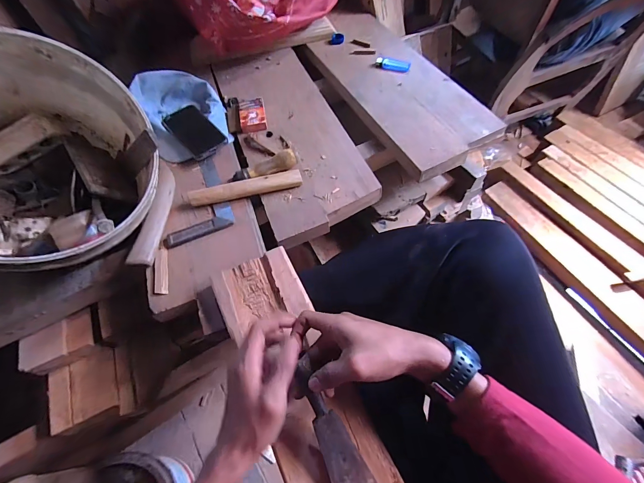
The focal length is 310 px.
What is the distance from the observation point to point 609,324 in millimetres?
1056

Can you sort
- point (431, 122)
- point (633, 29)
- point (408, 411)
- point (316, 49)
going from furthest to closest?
point (633, 29) → point (316, 49) → point (431, 122) → point (408, 411)

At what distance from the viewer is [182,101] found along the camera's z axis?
2.375 feet

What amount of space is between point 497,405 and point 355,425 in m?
0.160

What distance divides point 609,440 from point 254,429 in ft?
3.497

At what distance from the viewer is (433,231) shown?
1.270ft

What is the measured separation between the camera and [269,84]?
734 mm

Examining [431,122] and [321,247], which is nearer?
[431,122]

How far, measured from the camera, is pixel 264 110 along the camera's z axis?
0.677 m

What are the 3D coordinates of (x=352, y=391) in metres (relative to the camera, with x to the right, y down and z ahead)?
(0.037, 0.184, 0.384)

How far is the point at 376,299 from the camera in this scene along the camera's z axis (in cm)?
41.1

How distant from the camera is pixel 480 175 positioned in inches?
27.09

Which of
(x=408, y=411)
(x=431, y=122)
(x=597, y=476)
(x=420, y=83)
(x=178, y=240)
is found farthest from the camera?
(x=420, y=83)

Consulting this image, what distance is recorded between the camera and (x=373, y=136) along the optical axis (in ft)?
2.266

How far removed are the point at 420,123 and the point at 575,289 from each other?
949mm

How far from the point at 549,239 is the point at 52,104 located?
148.1 cm

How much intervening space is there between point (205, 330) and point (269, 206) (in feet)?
0.760

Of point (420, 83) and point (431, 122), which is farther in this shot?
point (420, 83)

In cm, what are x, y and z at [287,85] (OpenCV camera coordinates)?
(-8.1, -36.2, 72.9)

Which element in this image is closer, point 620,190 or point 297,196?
point 297,196

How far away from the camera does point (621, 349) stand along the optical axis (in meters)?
1.026

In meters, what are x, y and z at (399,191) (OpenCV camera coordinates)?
(0.173, -0.112, 0.703)

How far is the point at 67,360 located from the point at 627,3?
6.084ft
